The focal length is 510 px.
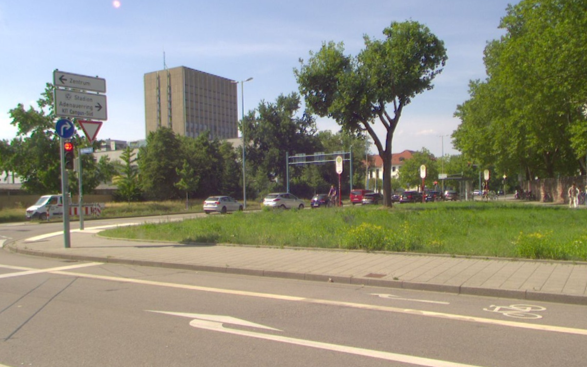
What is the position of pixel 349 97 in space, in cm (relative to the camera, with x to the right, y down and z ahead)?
(306, -447, 2789)

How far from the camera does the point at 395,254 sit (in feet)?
39.2

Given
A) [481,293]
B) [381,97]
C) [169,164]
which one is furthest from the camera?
[169,164]

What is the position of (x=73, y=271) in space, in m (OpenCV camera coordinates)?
(-4.92, 1.90, 11.36)

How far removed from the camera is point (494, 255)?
1085 centimetres

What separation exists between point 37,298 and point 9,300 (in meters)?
0.38

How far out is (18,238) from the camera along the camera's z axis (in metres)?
20.1

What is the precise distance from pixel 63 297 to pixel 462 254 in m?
8.06

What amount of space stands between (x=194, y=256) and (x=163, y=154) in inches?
2461

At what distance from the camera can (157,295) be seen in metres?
8.44

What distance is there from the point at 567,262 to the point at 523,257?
808 millimetres

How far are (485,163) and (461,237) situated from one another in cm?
4559

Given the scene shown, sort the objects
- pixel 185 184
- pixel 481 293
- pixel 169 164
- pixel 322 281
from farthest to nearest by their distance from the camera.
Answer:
pixel 169 164, pixel 185 184, pixel 322 281, pixel 481 293

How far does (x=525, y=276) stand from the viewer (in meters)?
9.01

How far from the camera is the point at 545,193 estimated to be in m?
51.1

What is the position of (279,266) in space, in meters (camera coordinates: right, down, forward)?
(-0.29, 1.71, 10.80)

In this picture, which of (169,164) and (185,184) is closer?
(185,184)

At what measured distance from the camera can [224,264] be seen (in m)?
11.3

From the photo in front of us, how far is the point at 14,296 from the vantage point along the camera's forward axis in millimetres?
8373

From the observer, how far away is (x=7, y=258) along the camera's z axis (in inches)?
560

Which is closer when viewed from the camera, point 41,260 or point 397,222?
point 41,260

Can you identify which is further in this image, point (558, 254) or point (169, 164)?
point (169, 164)

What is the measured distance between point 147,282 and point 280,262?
302cm
